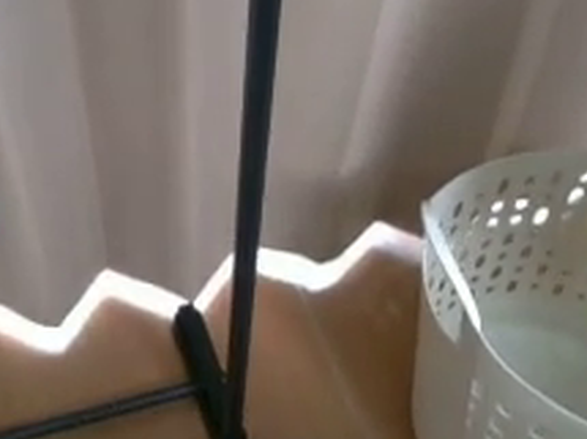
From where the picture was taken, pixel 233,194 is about one hundred seven centimetres away.
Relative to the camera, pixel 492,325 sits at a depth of one hundred twenty-one centimetres.
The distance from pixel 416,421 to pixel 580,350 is twenty-five centimetres.
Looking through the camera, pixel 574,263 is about one hundred fifteen centimetres away.
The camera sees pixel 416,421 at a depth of one hundred eight centimetres.
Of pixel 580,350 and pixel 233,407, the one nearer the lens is pixel 233,407.
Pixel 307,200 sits one hundred seventeen centimetres from the camera.
